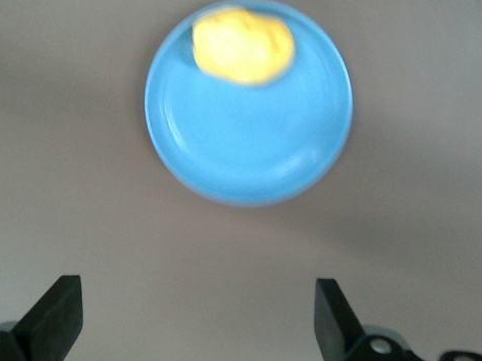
fingertips to the light-blue plate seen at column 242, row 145, forward component along the gripper's axis only?
246 millimetres

The yellow potato is how far from the camera?
330 millimetres

Give the vertical distance between the gripper's pointing direction and the yellow potato in the hand-mounted camera view.
up by 117 millimetres

Tell me if the yellow potato is further right than the fingers.
yes

With depth held fixed, what translation aligns the gripper with the light-blue plate?
right by 28 millimetres / up by 27 millimetres

